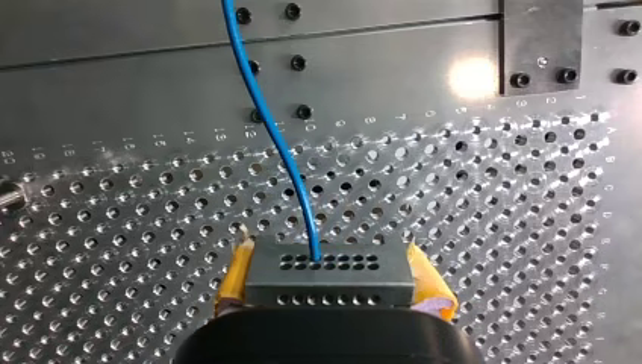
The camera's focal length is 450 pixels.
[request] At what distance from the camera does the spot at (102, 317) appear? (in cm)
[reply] About 33.2 centimeters
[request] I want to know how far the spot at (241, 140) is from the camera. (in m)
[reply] About 0.303 meters
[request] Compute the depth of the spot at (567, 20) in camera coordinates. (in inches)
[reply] About 11.3 inches
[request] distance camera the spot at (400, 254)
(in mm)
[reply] About 118 millimeters
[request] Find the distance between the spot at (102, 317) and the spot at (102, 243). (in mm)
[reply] About 58 millimeters
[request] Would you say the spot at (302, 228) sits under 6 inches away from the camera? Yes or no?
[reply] No
